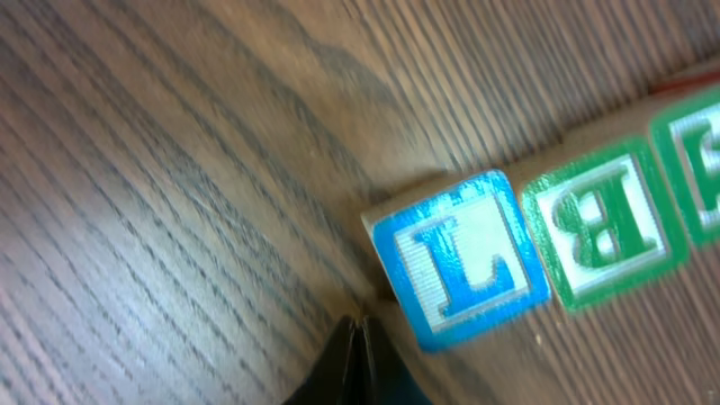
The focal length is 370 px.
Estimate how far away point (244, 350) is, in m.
0.104
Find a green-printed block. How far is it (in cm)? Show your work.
Position in the image: (603, 223)
Edge pixels: (539, 249), (668, 197)
Size in pixels = √((668 - 539)² + (249 - 197)²) = 139 px
Physical size ≈ 2.9 cm
Distance = focal length × physical size / size in pixels = 370 × 2.9 / 139 = 7.7 cm
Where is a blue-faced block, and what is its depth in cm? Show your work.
Position in the image: (453, 243)
Edge pixels: (433, 195), (488, 329)
Size in pixels = √((488 - 433)² + (329 - 195)²) = 145 px
Physical size ≈ 3.1 cm
Distance = focal length × physical size / size in pixels = 370 × 3.1 / 145 = 7.9 cm
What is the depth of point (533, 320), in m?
0.106
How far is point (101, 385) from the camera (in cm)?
10.3
